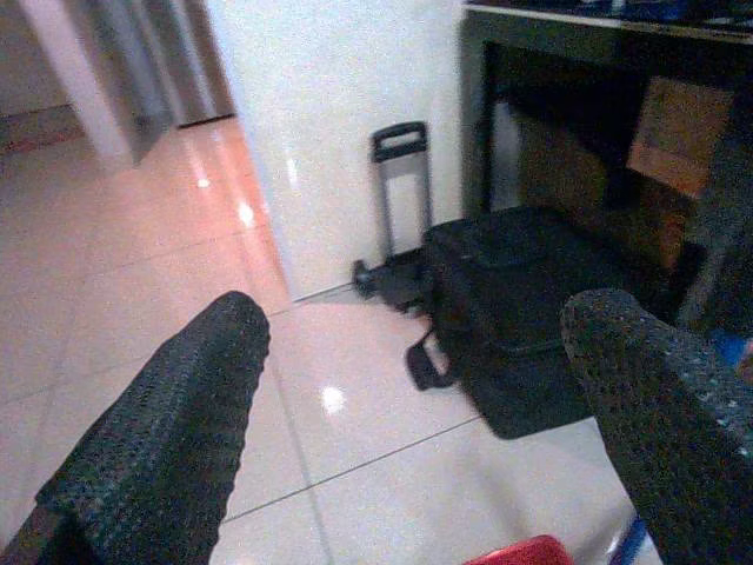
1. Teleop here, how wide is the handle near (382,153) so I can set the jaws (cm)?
7.5
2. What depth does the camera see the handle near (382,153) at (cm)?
114.7
